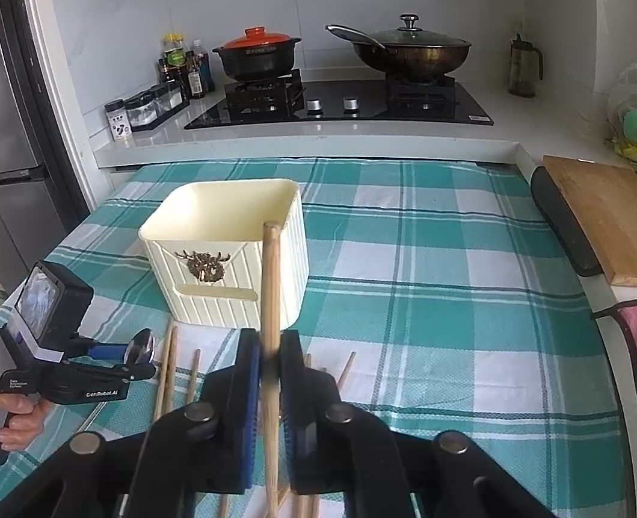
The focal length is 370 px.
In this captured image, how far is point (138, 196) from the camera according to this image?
711 millimetres

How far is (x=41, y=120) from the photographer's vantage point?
0.702 metres

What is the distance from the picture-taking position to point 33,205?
0.922m

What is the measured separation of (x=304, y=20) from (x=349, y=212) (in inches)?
34.11

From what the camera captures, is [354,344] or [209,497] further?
[354,344]

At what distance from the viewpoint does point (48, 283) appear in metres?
0.245

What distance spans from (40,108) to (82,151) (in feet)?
0.559

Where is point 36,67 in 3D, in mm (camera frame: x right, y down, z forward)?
(-668, -466, 611)

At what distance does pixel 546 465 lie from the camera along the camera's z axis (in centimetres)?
24.9

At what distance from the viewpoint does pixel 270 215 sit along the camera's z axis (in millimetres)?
445

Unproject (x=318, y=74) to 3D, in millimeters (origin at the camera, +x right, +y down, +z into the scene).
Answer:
(15, -627, 1160)

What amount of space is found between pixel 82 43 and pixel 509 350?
3.651 ft

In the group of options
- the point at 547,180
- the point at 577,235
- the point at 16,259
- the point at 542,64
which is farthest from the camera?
the point at 16,259

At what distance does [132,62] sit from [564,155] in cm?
118.7

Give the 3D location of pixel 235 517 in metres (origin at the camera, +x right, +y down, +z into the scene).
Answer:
(-0.059, 0.214, 0.245)

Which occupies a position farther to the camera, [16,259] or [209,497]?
[16,259]

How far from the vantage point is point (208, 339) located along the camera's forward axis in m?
0.404

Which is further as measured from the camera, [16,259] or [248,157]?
[16,259]

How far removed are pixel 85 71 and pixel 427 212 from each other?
0.907 m

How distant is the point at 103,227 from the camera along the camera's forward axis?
619 mm

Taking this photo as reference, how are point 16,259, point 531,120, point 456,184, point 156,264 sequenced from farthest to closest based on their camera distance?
point 16,259 → point 531,120 → point 456,184 → point 156,264

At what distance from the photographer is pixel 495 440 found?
0.918 ft

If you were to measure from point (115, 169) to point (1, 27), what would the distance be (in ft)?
1.807
